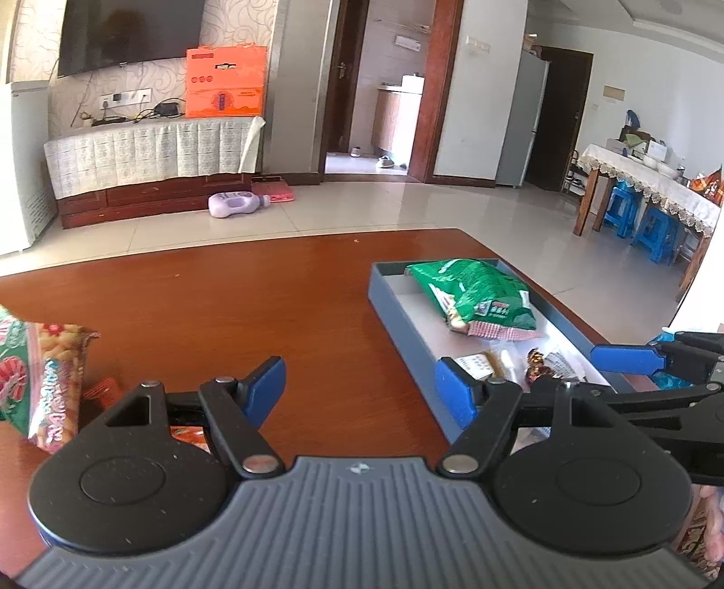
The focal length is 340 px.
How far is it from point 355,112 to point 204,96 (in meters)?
2.32

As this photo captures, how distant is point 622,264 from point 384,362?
8.482ft

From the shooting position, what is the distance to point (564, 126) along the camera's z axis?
142.47 inches

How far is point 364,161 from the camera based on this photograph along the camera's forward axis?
3.24m

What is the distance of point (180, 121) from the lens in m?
1.34

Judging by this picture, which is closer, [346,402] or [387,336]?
[346,402]

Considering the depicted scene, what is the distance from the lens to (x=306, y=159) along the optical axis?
2.15 metres

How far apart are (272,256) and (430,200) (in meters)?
2.09

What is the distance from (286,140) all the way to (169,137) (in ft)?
2.72

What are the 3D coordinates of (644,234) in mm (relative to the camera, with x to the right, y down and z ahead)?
(2868, -499, 2538)

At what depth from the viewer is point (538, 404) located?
0.257 feet

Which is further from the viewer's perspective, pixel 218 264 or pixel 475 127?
pixel 475 127

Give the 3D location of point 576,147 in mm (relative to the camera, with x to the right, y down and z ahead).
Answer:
(2896, -1848, 3666)

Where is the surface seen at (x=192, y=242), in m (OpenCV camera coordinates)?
(-0.749, -0.178, 1.341)

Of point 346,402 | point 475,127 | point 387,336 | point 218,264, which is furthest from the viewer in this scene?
point 475,127

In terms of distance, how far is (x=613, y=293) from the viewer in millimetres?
1524

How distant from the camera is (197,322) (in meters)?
0.29

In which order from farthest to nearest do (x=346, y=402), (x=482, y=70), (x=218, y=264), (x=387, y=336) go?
(x=482, y=70)
(x=218, y=264)
(x=387, y=336)
(x=346, y=402)

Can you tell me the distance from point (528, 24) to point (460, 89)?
3107 mm

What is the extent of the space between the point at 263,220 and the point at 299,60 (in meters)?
1.09

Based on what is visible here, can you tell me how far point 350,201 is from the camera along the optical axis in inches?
80.46

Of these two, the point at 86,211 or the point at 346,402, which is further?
the point at 86,211

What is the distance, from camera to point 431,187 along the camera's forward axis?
2.70m
